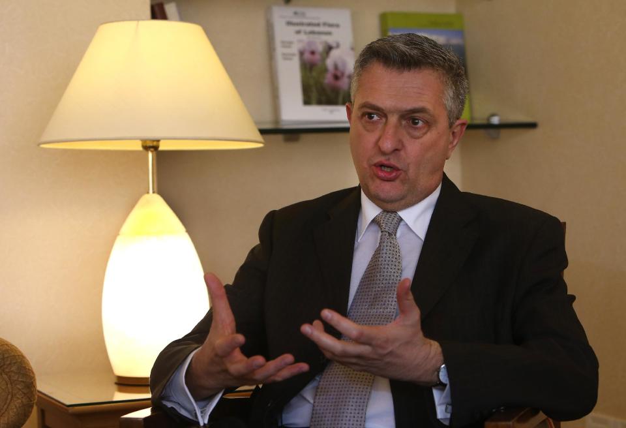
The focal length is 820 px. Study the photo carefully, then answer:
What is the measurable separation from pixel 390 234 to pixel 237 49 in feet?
5.20

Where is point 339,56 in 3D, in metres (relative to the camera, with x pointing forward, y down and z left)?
(3.23, -0.62, -0.10)

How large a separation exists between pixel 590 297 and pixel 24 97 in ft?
6.55

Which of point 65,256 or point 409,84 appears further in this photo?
point 65,256

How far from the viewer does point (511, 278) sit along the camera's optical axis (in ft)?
5.73

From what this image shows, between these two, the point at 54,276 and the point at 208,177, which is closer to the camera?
the point at 54,276

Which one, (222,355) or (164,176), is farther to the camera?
(164,176)

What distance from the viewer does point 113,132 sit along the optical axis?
2209mm

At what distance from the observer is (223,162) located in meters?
3.19

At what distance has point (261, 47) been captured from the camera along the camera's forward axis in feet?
10.6

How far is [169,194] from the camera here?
3.12 metres

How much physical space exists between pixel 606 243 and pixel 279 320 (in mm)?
1407

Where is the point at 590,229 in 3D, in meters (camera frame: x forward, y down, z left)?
(2.83, 0.05, -0.96)

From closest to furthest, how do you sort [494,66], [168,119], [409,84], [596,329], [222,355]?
[222,355]
[409,84]
[168,119]
[596,329]
[494,66]

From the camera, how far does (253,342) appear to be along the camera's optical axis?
74.9 inches

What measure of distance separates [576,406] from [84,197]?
1701 mm

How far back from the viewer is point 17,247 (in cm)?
258

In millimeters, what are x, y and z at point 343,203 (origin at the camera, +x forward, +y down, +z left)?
(2014, -26, -76)

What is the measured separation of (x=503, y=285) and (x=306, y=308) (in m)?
0.43

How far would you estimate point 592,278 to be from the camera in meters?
2.82

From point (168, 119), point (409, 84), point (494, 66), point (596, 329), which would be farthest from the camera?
point (494, 66)

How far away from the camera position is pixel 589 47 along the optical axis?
2793mm

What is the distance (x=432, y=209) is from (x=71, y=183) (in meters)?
1.29
